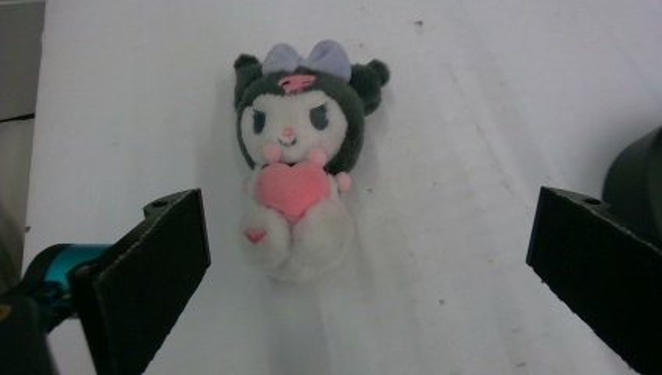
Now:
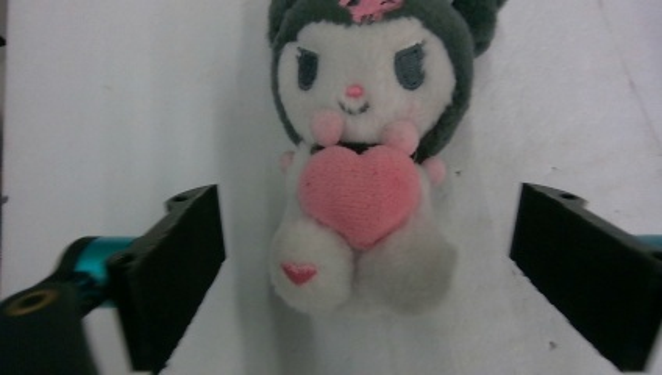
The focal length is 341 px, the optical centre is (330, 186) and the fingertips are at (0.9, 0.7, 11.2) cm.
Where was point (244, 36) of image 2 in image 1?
[217, 107]
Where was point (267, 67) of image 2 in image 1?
[233, 124]
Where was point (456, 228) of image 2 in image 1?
[371, 227]
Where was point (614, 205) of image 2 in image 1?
[474, 204]
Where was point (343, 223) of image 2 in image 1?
[281, 203]
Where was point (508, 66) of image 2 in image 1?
[399, 119]
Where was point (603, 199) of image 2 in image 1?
[467, 201]
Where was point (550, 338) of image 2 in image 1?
[439, 297]
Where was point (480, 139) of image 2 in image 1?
[383, 167]
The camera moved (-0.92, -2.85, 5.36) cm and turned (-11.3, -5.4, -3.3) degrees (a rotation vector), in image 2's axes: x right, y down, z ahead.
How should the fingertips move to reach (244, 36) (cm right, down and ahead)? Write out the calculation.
In image 1: (217, 107)
Lens distortion: small
With the camera's turn undone = (217, 107) rotated by (11.3, 5.4, 3.3) degrees = (252, 29)
Parallax in x = 252 − 244 = 8 px, too small to triangulate
Estimated depth ≈ 14.9 cm
Right of the camera = (x − centre x) × depth ÷ focal length = (244 − 330) × 14.9 ÷ 341 = -3.8 cm
Down from the camera = (y − centre y) × depth ÷ focal length = (36 − 186) × 14.9 ÷ 341 = -6.6 cm
Offset = (right, down, depth) − fingertips = (-3.8, -6.6, 14.9) − (0.9, 0.7, 11.2) = (-4.7, -7.3, 3.7) cm
Is that point where the fingertips would close? no
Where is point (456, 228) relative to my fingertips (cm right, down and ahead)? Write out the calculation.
In image 1: (371, 227)
Lens distortion: small
With the camera's turn undone = (371, 227) rotated by (11.3, 5.4, 3.3) degrees = (403, 163)
Parallax in y = 163 − 228 = -65 px
Pixels from centre = 163 − 186 = -23 px
Depth = (focal length × move down − pixels from centre × move ahead) ÷ parallax = (341 × (-2.85) − (-23) × 5.36) ÷ (-65) = (-971.85 − (-123.28)) ÷ (-65) = -848.57 ÷ (-65) = 13.1 cm
Right of the camera = (x − centre x) × depth ÷ focal length = (456 − 330) × 13.1 ÷ 341 = 4.8 cm
Down from the camera = (y − centre y) × depth ÷ focal length = (228 − 186) × 13.1 ÷ 341 = 1.6 cm
Offset = (right, down, depth) − fingertips = (4.8, 1.6, 13.1) − (0.9, 0.7, 11.2) = (3.9, 0.9, 1.9) cm
Is that point where the fingertips would close? maybe
